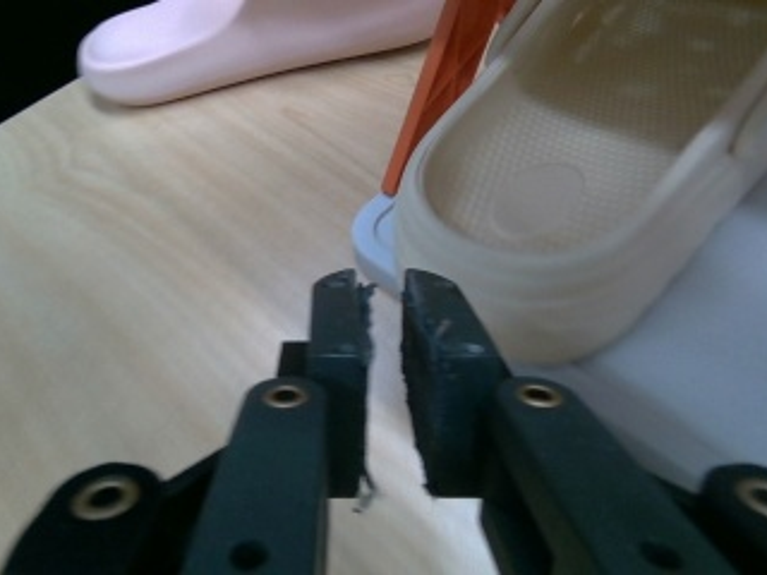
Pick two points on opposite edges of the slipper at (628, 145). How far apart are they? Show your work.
Physical size ~ 8.9 cm
Endpoints: (510, 35), (713, 224)
Apparent size = sqrt((713 - 510)**2 + (224 - 35)**2) = 277 px
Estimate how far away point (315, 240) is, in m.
0.23
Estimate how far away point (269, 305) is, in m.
0.22
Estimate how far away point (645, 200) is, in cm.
13.6
